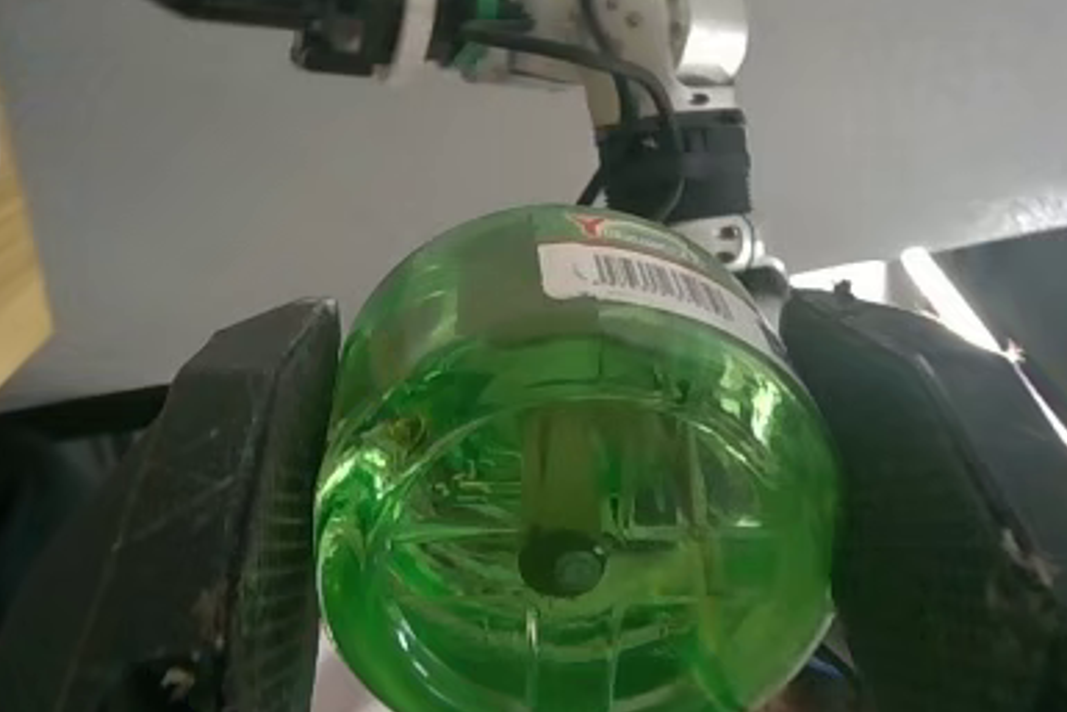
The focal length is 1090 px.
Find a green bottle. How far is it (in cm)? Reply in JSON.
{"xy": [577, 483], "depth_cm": 8.2}
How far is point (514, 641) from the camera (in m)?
0.09
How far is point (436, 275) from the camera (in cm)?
9.3
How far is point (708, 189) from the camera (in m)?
0.40
